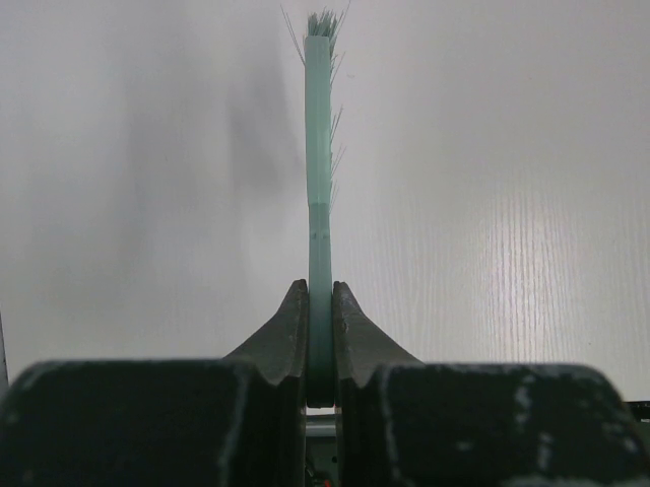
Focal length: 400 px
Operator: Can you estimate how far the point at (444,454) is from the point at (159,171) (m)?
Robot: The distance is about 0.366 m.
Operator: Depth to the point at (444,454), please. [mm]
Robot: 33 mm from the camera.
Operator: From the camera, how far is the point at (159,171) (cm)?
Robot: 35.1 cm, roughly.
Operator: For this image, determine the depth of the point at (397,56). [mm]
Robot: Depth: 328 mm.
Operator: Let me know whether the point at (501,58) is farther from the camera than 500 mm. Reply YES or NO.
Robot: NO.
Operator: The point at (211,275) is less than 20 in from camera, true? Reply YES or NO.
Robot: YES.
